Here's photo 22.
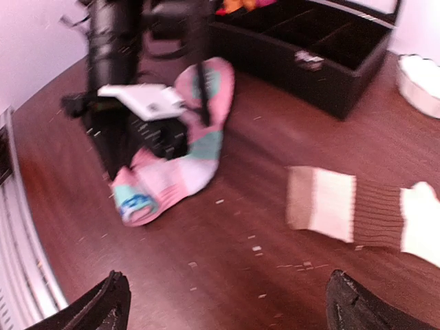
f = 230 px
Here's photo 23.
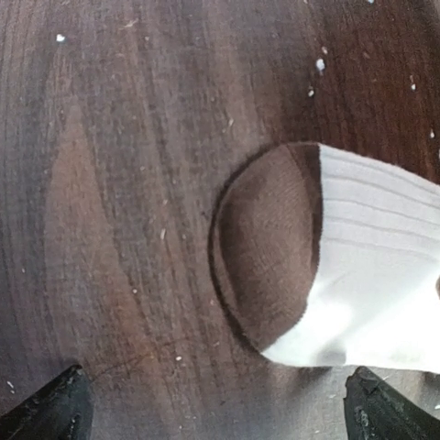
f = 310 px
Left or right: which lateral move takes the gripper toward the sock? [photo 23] right
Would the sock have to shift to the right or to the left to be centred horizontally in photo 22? left
